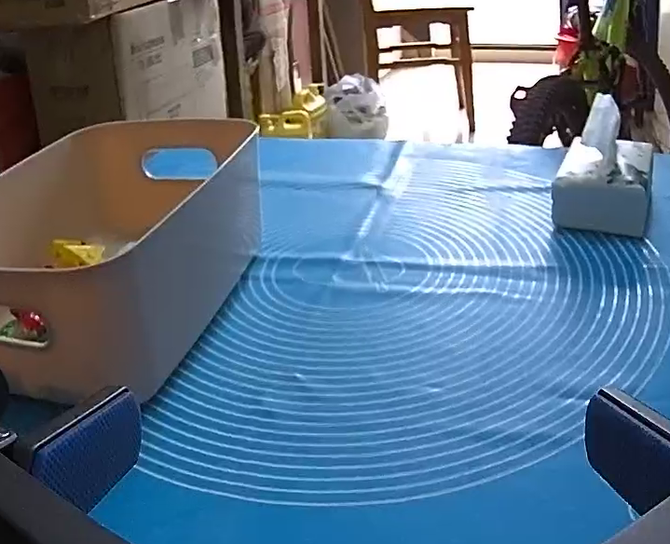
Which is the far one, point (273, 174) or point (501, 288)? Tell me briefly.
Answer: point (273, 174)
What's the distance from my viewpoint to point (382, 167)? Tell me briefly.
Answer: Approximately 80.4 centimetres.
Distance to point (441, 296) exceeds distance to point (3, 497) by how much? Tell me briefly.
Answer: 46.8 centimetres, approximately.
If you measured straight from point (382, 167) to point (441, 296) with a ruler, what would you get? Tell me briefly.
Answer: Looks like 29.8 centimetres.
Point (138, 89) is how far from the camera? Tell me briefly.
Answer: About 126.2 centimetres from the camera.
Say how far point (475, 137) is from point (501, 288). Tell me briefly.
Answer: About 182.0 centimetres.
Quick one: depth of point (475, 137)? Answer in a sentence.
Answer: Point (475, 137) sits about 227.4 centimetres away.
